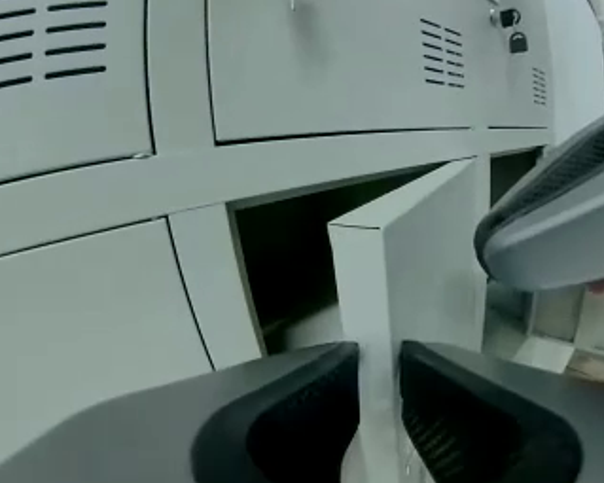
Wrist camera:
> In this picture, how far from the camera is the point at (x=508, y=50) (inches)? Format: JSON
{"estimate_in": 10.5}
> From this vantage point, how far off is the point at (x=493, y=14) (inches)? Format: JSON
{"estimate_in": 9.3}
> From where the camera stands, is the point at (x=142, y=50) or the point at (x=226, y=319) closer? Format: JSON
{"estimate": "point at (x=142, y=50)"}
